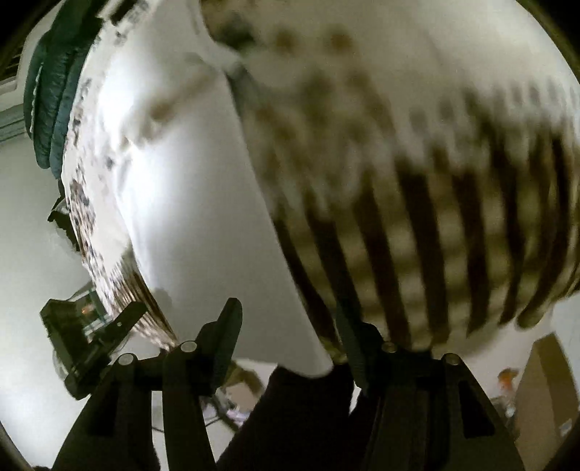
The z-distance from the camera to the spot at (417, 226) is 12 cm.
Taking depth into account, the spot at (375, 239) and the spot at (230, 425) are 263 cm apart.
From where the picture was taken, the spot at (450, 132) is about 9 cm away.
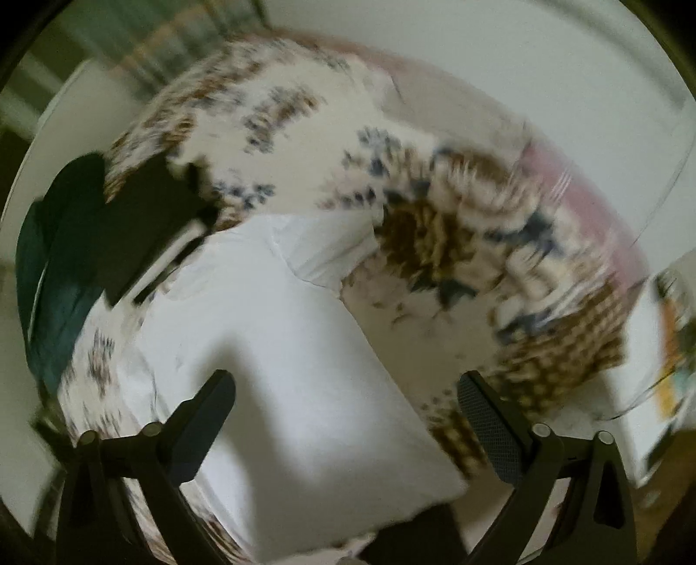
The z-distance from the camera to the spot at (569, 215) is 32 cm.
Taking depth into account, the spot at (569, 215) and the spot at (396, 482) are 50 cm apart.
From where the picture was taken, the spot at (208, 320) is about 41 cm away.
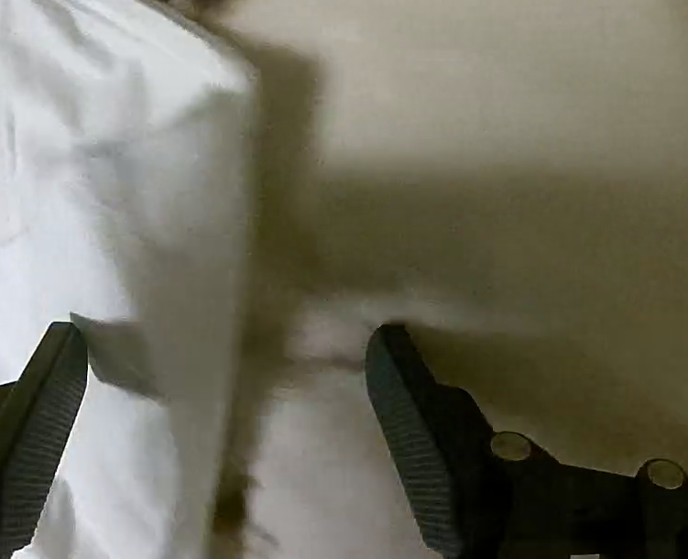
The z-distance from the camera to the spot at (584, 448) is 11 cm.
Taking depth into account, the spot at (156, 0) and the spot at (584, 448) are 14 cm apart.
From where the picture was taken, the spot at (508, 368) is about 11 cm away.
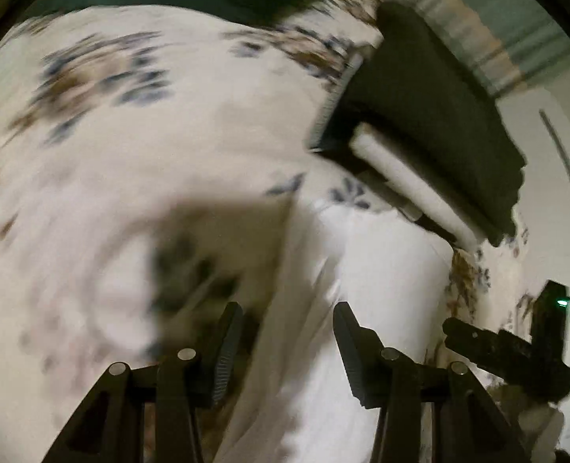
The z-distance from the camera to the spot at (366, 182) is 24 cm.
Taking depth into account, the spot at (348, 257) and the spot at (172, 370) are 17 cm apart.
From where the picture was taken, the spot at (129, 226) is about 14 cm away.
